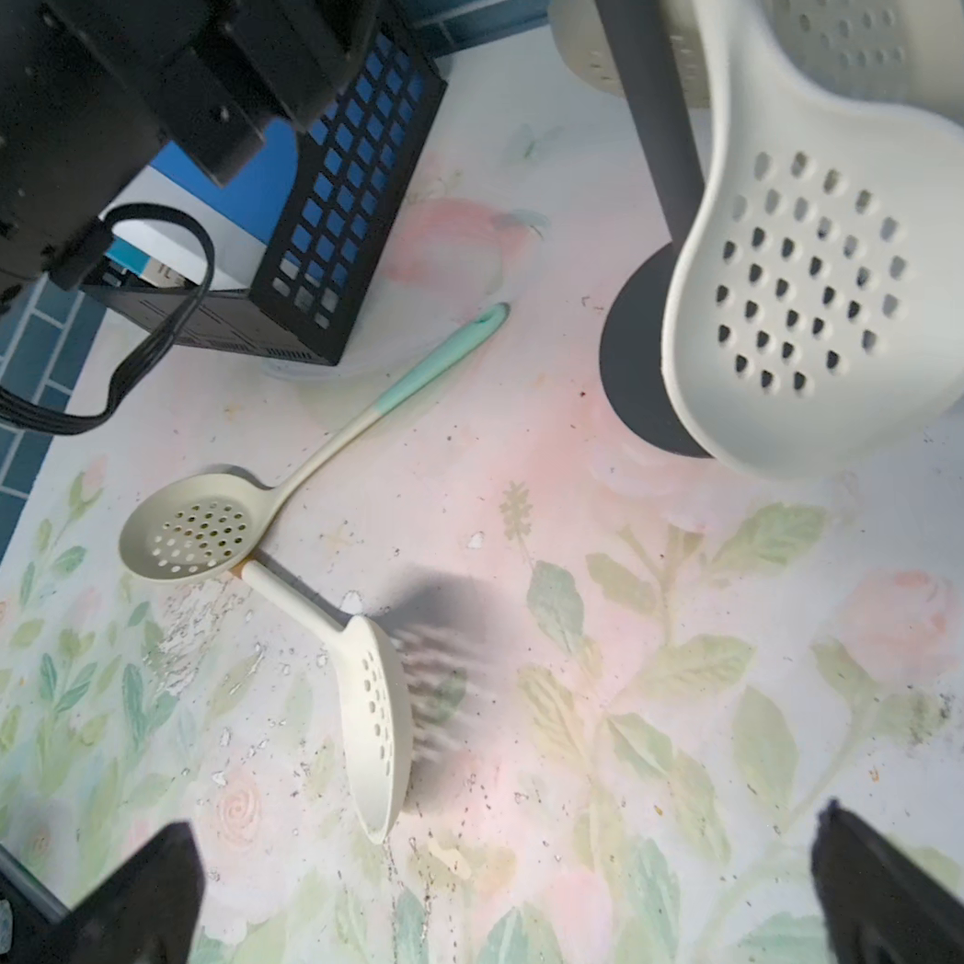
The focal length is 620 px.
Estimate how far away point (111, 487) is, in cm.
59.9
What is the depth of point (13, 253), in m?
0.121
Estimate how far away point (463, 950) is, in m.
0.315
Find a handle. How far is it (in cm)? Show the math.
Location: (485, 325)
Endpoints: (374, 411), (508, 306)
Size in pixels = sqrt((508 - 374)^2 + (411 - 306)^2) = 170 px
Physical size: about 11.9 cm
Distance = focal length * physical size / size in pixels = 620 * 11.9 / 170 = 43.4 cm
